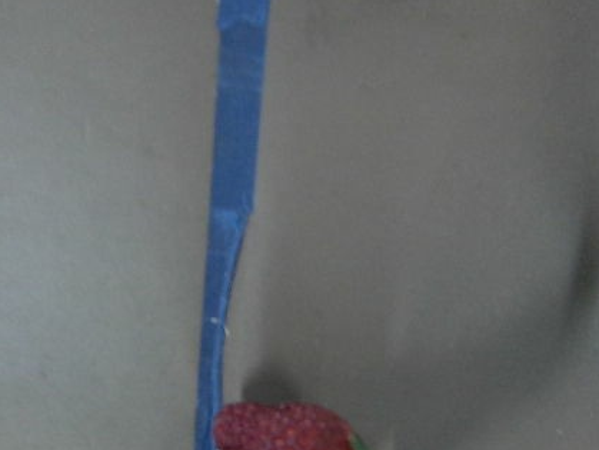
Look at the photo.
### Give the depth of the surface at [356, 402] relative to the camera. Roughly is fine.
About 6 in.

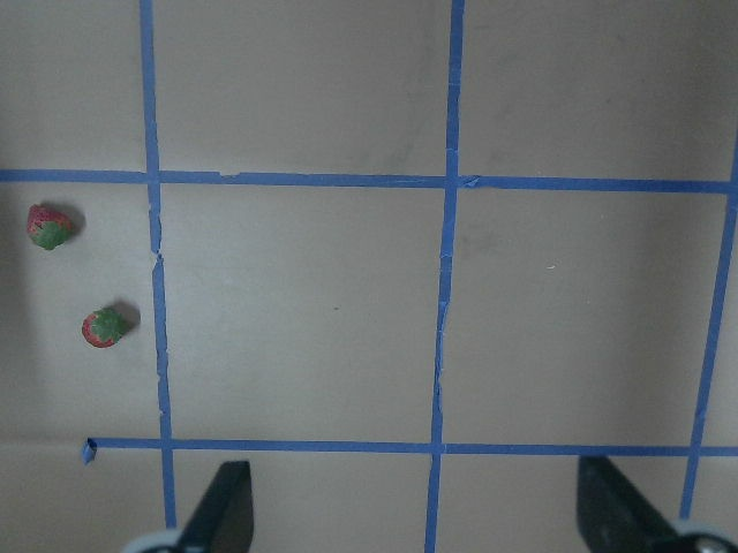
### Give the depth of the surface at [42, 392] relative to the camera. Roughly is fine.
About 19 in.

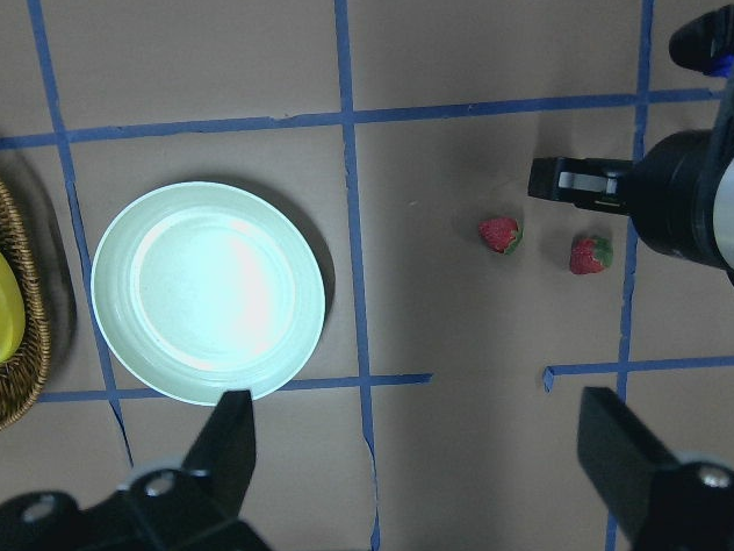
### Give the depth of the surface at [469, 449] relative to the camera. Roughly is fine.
About 21 in.

